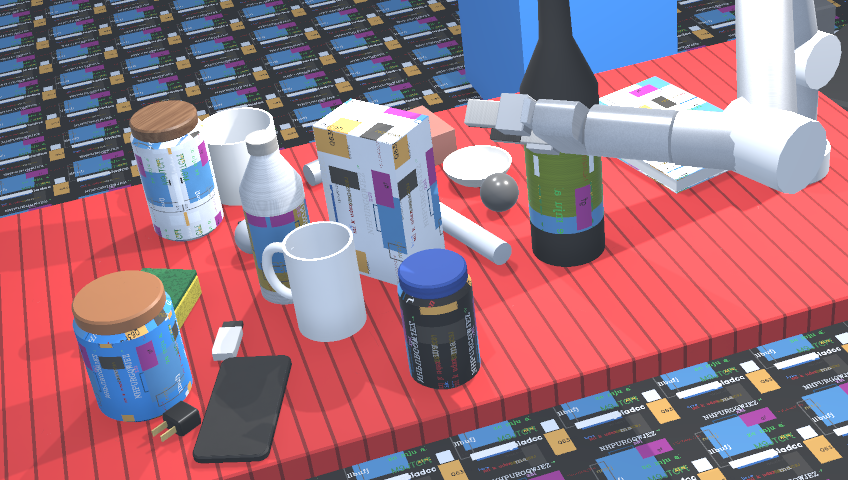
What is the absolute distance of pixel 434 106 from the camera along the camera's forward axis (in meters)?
3.237

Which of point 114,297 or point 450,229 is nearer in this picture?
point 114,297

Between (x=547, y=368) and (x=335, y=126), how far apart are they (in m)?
0.314

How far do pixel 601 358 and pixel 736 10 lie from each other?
34.0cm

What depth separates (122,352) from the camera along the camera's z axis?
1.132 metres

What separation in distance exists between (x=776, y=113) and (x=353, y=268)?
441 millimetres

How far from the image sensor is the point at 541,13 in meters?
1.195

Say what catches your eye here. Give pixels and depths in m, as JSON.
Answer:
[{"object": "bottle", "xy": [271, 205], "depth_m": 1.251}, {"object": "box", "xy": [380, 183], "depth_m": 1.255}]

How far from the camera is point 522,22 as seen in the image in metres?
2.777

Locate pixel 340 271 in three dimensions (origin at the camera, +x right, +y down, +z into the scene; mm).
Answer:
(-79, 30, 1217)

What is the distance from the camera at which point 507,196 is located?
54.79 inches

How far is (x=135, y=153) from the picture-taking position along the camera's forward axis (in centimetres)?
139.3

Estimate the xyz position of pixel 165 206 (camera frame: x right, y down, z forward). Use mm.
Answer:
(-283, -37, 1410)

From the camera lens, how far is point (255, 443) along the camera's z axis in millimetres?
1127

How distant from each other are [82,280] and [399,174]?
0.395m

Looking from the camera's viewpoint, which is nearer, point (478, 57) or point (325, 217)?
point (325, 217)

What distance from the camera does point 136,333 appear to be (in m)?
1.130
